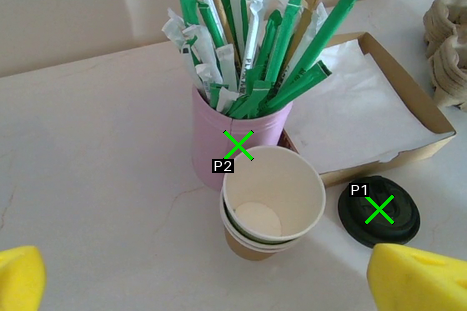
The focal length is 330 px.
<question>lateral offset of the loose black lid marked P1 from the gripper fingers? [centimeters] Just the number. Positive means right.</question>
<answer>20.6</answer>
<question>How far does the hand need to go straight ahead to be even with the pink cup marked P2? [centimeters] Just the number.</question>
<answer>22.5</answer>
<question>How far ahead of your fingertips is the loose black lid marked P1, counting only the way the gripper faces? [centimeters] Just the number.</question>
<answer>23.9</answer>
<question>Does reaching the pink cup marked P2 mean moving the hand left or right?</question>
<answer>right</answer>
